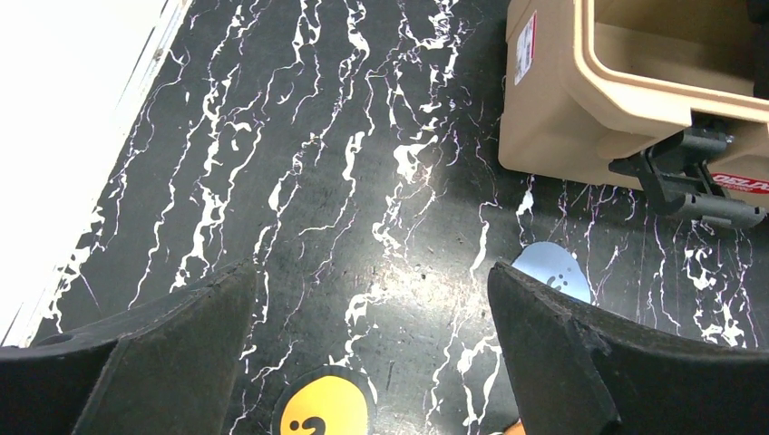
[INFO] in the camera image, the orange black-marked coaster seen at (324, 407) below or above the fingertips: below
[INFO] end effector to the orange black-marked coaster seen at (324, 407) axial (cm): 0.6
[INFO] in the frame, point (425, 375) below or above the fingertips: below
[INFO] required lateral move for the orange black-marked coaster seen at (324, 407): left
